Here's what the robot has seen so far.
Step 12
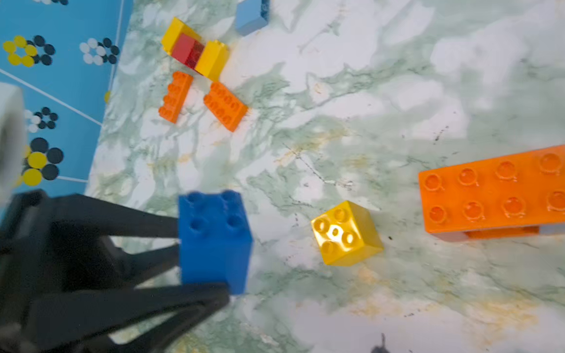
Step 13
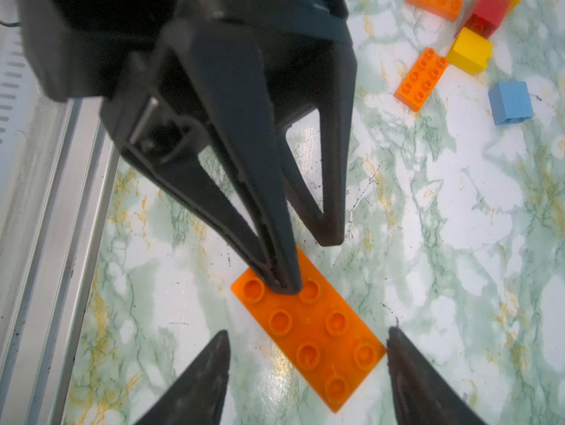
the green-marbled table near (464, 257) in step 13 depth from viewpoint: 23.0 cm
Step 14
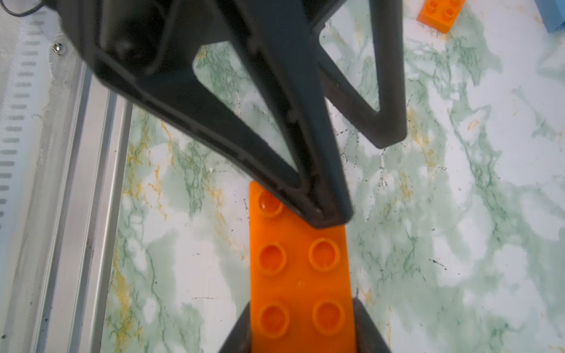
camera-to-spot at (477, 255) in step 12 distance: 21.4 cm
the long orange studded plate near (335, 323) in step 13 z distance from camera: 9.4 cm
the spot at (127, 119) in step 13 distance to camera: 7.7 cm
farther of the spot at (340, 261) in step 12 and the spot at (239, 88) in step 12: The spot at (239, 88) in step 12
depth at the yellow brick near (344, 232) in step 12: 22.5 cm
